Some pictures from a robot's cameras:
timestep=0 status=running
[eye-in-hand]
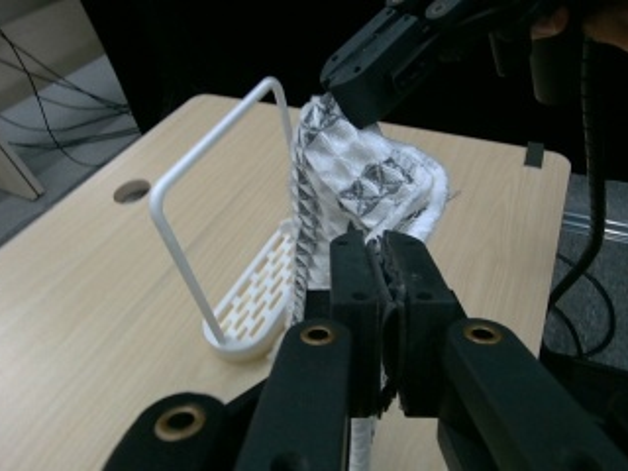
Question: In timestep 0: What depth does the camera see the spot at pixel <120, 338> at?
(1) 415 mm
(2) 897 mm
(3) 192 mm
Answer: 1

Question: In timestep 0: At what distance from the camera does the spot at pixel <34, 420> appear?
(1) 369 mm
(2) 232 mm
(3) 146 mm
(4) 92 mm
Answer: 1

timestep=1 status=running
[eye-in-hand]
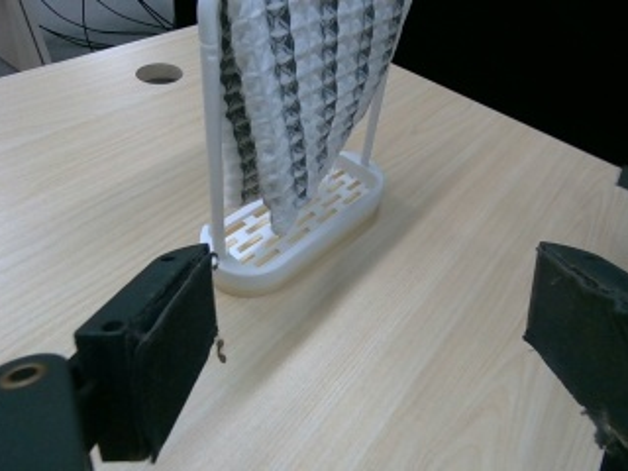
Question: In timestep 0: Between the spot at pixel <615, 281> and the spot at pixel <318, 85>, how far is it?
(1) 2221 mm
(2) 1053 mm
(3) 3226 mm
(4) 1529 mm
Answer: 2

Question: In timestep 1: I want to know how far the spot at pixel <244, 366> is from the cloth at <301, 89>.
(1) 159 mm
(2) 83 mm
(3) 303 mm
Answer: 1

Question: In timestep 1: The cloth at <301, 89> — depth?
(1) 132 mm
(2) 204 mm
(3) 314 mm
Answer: 2

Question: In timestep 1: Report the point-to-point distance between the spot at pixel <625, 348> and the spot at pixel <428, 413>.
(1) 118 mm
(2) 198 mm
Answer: 2

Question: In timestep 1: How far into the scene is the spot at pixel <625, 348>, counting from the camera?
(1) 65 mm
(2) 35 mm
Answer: 1

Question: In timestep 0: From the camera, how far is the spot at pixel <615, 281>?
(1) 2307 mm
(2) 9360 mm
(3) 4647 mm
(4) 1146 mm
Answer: 4

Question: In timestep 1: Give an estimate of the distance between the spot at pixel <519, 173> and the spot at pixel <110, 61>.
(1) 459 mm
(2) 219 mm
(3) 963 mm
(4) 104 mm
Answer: 1

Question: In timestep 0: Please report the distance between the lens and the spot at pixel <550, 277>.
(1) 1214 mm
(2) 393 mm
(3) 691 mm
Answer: 2

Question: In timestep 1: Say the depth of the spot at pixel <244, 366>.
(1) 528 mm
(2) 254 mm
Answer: 2

